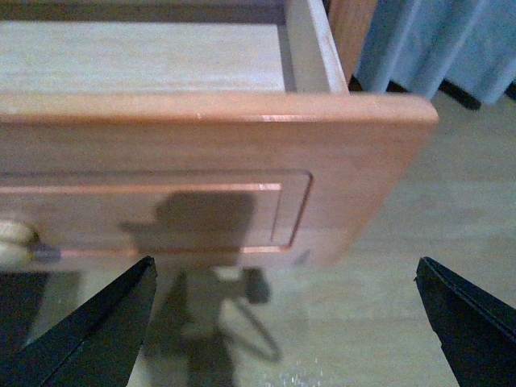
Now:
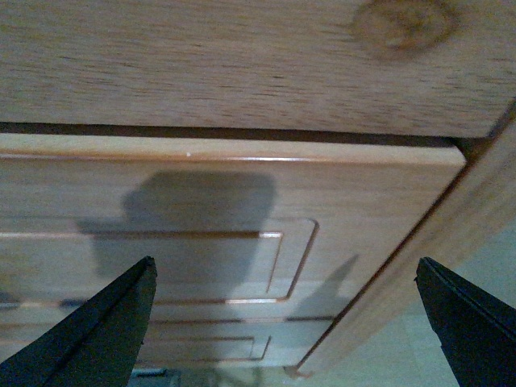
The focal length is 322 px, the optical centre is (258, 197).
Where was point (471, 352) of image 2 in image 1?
on the gripper
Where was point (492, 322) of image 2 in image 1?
on the gripper
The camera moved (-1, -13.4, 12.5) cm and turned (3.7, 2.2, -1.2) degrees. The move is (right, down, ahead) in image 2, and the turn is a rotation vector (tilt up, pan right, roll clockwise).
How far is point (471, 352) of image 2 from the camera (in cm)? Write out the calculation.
Same point in image 1: it moves with the camera, so can't triangulate
Depth ≈ 7.9 cm
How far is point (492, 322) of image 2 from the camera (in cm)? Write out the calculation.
Same point in image 1: it moves with the camera, so can't triangulate
Depth ≈ 7.3 cm
